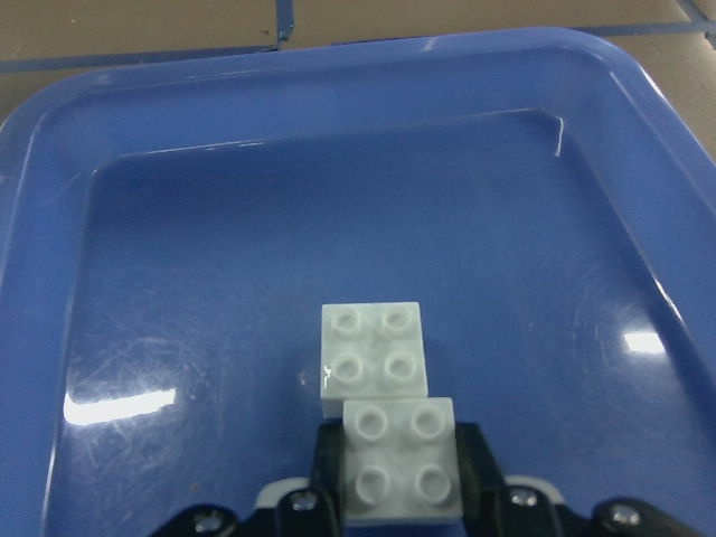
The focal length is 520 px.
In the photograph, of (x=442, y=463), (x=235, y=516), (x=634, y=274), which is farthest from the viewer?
(x=634, y=274)

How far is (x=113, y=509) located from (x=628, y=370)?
0.557 feet

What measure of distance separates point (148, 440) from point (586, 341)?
15.1 cm

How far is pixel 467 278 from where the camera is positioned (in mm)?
198

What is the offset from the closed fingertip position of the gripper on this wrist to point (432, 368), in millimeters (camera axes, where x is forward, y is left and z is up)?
(17, -12, 25)

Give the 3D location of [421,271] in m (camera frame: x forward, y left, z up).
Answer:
(0.199, -0.022, -0.002)

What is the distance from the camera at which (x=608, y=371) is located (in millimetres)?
176

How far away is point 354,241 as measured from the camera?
0.207 m

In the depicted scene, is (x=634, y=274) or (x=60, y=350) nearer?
(x=60, y=350)

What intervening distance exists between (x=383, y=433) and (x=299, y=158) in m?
0.136

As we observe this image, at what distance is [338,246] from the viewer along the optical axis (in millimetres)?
205

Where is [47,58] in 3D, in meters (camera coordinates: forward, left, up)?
(0.275, 0.170, 0.111)

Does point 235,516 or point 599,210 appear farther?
point 599,210

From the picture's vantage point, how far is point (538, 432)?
16.5 cm

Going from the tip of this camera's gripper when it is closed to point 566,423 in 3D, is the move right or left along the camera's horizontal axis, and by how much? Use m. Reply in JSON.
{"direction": "right", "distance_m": 0.054}

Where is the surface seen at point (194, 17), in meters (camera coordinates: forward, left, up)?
(0.297, 0.098, 0.143)

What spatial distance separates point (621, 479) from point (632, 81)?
0.160 metres

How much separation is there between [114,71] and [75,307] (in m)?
0.101

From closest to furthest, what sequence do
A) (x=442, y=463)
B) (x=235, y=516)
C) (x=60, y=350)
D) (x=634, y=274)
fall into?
(x=235, y=516), (x=442, y=463), (x=60, y=350), (x=634, y=274)

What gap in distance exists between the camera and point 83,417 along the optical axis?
0.547ft

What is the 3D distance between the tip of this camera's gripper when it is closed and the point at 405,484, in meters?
0.025

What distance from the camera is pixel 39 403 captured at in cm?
16.4

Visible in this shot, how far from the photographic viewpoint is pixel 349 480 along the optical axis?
12.3 centimetres

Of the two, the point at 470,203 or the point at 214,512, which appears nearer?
the point at 214,512

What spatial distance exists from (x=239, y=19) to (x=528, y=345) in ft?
0.792

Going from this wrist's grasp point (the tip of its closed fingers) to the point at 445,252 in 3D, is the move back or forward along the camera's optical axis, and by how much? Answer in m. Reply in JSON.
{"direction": "forward", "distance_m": 0.044}

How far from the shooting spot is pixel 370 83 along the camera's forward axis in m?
0.229
